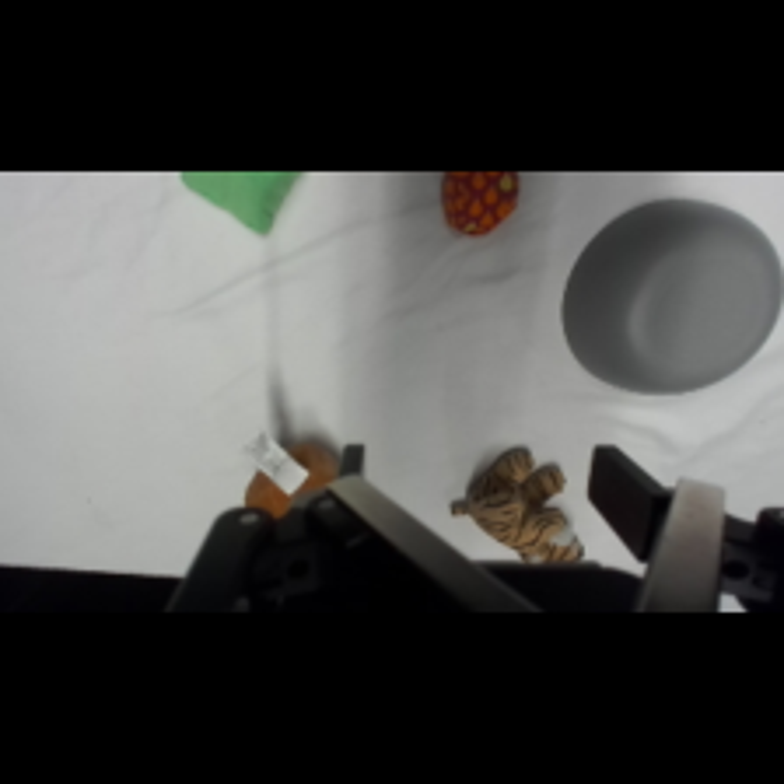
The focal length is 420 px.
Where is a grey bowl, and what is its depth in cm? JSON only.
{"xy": [670, 299], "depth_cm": 33.3}
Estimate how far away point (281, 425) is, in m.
0.45
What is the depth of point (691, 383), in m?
0.36
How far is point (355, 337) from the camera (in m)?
0.41
